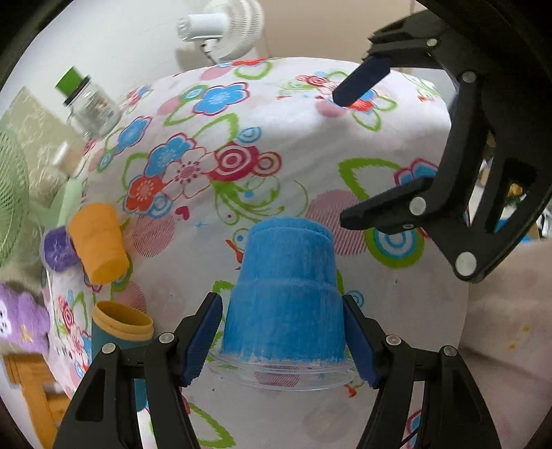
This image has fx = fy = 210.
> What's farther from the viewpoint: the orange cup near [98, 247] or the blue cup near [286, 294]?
the orange cup
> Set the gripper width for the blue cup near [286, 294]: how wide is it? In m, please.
about 0.05 meters
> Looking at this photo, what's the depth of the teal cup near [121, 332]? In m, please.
about 0.13 meters
